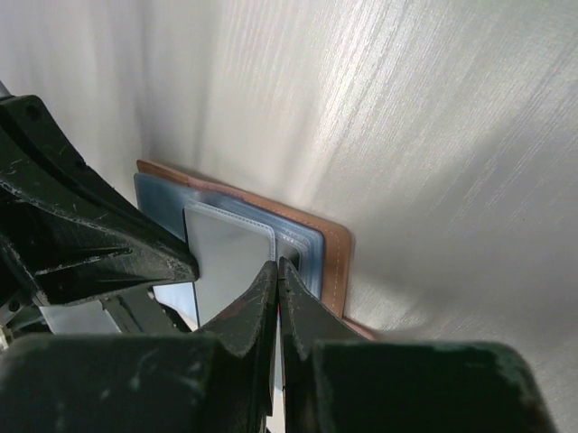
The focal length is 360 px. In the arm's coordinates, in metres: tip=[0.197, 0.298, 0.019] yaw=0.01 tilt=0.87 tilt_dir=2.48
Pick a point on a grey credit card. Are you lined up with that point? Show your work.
Grey credit card: pixel (231, 245)
Spot straight below the gripper: (297, 258)
Gap right in the image ≈ -0.034 m
Gap up in the image ≈ -0.002 m
Image right, in the arm's axes = (cos(yaw), sin(yaw)) = (cos(0.01), sin(0.01)) = (1.000, 0.010)
Image up, in the arm's axes = (-sin(yaw), cos(yaw)) = (-0.010, 1.000)
Move = gap right × image right + gap up × image up = -0.034 × (1.000, 0.010) + (-0.002) × (-0.010, 1.000) = (-0.034, -0.002) m
Target = tip + move = (0.197, 0.298) + (-0.034, -0.002) = (0.163, 0.296) m
Distance to move = √((-0.034)² + (-0.002)²) = 0.034 m
Lined up (within 0.02 m)? 0.034 ≥ 0.02, so no
